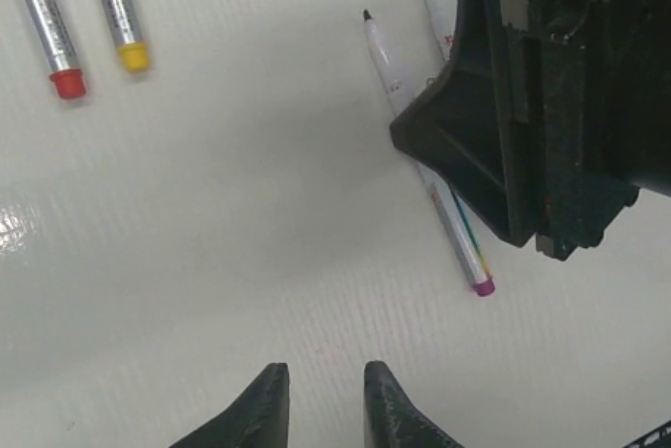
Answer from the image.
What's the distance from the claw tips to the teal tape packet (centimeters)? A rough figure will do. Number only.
Teal tape packet not found.
Is the yellow cap at x=135, y=58 leftward or rightward of the gripper?
left
At which pixel can you see an uncapped purple-tipped pen, and how far away, in centimeters?
x=461, y=235, 25 cm
